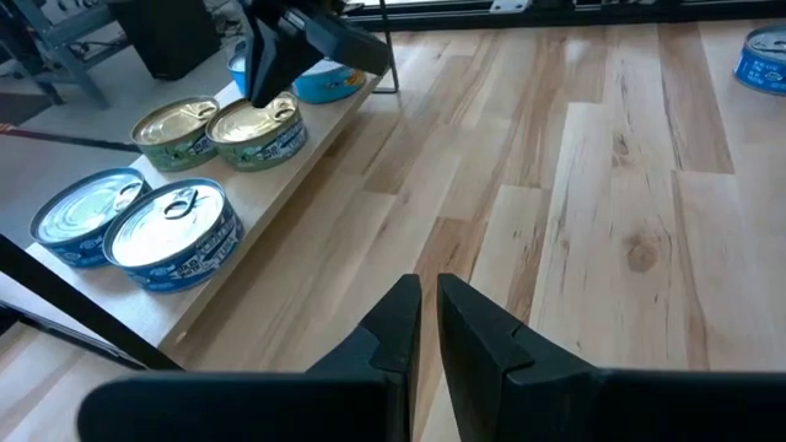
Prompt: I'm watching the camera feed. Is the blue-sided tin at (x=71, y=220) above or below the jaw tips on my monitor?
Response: above

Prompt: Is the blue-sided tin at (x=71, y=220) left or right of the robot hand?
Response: left

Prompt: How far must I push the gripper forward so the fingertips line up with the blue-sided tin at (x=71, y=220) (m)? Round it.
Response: 0.18 m

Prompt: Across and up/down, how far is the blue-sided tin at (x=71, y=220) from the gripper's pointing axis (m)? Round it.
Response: left by 0.26 m / down by 0.04 m

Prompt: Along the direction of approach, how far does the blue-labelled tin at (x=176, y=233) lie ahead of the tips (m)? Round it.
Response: 0.15 m

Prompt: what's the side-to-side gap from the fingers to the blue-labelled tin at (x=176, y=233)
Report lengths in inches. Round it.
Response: left by 6 in

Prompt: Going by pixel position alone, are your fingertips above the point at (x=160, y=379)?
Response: yes

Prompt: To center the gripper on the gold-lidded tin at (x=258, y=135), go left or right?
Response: left

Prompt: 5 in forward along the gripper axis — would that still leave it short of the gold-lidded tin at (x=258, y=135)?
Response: yes

